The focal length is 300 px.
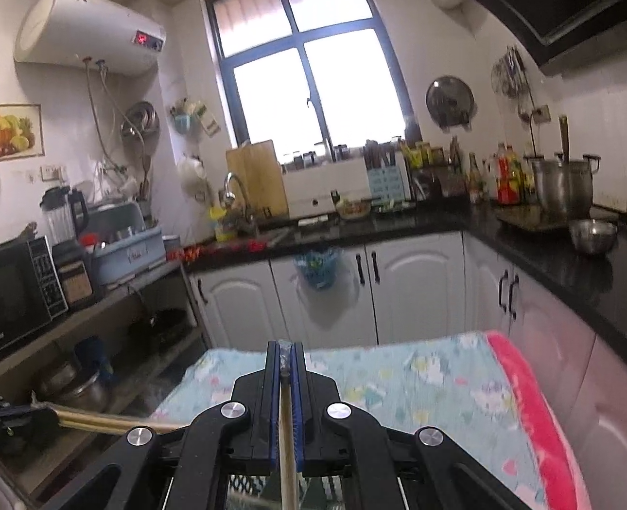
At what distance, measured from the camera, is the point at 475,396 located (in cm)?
43.1

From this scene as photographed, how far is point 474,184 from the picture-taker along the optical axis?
1395 millimetres

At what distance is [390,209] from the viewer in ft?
4.980

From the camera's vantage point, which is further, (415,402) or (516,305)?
(516,305)

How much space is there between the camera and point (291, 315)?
1328 mm

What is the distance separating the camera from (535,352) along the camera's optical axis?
1.792 ft

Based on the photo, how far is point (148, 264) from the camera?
1.178 metres

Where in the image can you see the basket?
(259, 485)

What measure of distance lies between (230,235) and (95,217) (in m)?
0.848

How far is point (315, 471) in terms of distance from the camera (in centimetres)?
6.3

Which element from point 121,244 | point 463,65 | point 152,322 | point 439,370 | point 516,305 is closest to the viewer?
point 439,370

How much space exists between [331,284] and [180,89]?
5.138ft

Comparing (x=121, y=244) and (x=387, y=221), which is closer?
(x=121, y=244)

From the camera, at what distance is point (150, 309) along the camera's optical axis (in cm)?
145.6

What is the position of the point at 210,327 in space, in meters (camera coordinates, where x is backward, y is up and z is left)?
(-1.422, -0.365, 0.521)

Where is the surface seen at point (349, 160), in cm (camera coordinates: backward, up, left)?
(-165.7, 54.6, -21.2)

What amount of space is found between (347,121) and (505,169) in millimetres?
974

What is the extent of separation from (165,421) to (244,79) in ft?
6.547
